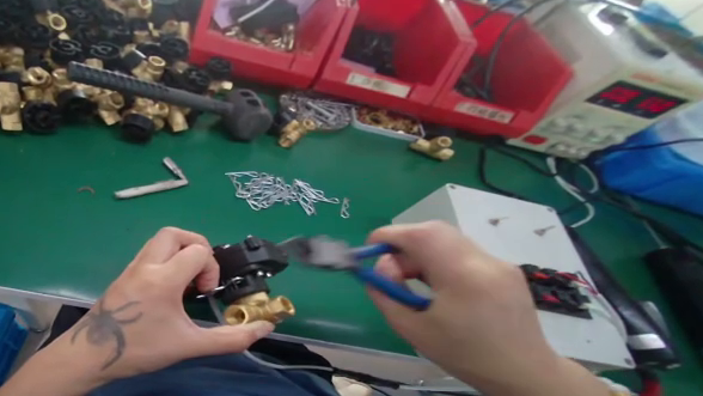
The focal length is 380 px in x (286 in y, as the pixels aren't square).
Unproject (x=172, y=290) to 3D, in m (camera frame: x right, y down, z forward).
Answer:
(-0.090, 0.063, 0.185)

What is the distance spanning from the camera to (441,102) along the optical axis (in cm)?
61.9

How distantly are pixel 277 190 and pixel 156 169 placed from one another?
0.128m

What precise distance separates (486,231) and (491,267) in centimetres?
18.2

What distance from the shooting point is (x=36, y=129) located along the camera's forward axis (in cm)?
30.2

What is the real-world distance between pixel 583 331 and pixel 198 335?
29.7 centimetres

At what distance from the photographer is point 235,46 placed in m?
0.481

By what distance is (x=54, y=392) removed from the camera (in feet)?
0.443

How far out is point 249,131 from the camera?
431 millimetres

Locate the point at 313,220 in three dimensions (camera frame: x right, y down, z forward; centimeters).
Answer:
(-3.5, 2.8, 41.0)

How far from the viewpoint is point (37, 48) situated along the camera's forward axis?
1.174 feet

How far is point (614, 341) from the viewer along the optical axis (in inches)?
14.38

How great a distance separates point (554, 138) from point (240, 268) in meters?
0.601

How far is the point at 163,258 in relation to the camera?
203 millimetres

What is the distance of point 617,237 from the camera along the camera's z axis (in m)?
0.659

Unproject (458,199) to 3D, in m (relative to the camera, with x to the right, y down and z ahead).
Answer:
(0.087, 0.006, 0.416)
